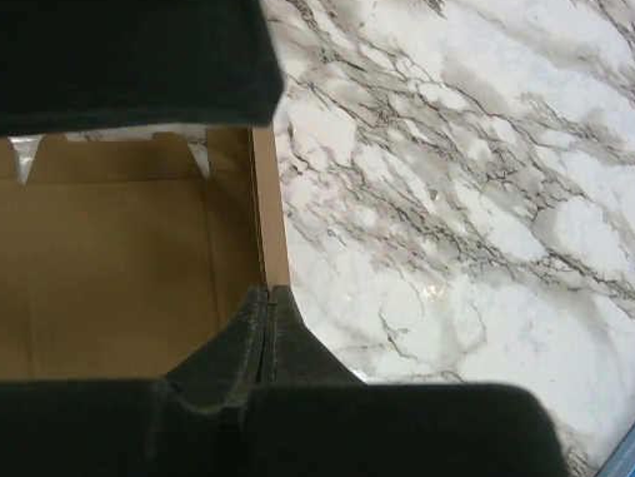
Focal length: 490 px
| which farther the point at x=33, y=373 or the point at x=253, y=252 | the point at x=253, y=252 |
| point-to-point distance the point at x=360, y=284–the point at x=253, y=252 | 62mm |
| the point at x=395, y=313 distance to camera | 267mm |
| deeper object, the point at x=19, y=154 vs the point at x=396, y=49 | the point at x=396, y=49 |
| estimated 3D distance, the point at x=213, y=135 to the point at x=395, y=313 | 133mm |
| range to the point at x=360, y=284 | 262mm |
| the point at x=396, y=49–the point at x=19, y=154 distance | 213mm |
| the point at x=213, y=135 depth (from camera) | 242mm |
